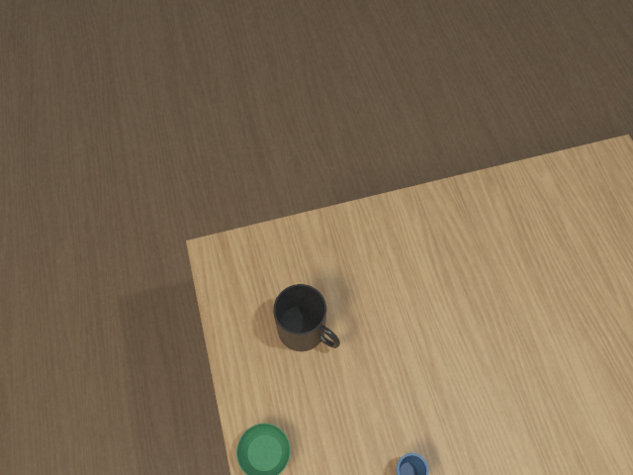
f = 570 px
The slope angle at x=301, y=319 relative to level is 0 deg.
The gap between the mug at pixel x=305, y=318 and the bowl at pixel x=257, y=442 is 13 cm.
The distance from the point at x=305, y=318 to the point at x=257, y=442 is 22 cm.
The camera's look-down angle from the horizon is 64 deg.
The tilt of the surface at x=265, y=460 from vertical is 90 deg.
